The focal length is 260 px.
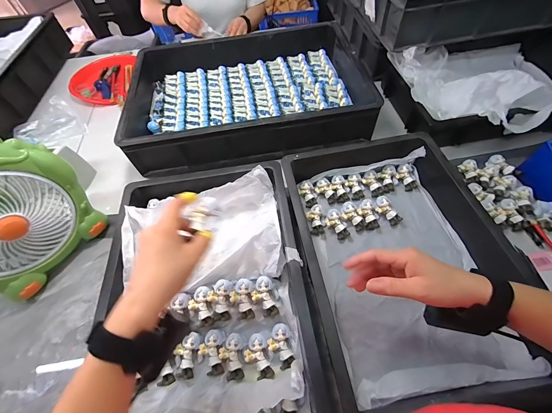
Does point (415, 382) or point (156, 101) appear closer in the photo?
point (415, 382)

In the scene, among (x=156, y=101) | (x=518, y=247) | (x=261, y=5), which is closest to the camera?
(x=518, y=247)

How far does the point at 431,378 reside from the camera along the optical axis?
1.145 ft

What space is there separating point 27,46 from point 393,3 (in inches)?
42.98

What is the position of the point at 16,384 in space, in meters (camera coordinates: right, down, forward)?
(-0.432, 0.297, 0.429)

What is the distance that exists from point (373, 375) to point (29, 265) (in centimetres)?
62.3

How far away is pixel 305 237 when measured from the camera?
0.42m

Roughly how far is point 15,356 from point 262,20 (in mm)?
1321

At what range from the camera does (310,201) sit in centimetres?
54.8

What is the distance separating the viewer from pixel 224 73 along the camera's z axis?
2.539 feet

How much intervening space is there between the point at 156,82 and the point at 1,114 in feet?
1.44

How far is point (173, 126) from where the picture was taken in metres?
0.66

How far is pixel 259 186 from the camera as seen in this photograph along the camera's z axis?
1.647 ft

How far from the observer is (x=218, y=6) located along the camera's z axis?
105.6 cm

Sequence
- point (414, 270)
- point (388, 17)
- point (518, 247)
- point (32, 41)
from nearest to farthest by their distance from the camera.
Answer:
point (414, 270) < point (518, 247) < point (388, 17) < point (32, 41)

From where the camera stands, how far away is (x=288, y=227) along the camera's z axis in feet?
1.43

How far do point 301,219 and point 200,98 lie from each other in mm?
495

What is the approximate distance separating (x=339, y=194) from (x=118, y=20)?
251.1cm

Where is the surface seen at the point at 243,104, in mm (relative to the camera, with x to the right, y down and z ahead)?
(-88, -274, 688)

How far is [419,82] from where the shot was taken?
63.5 centimetres

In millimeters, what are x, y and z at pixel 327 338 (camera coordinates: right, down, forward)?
(69, 175, 341)

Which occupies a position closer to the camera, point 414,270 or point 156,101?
point 414,270

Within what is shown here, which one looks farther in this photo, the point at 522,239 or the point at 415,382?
the point at 522,239
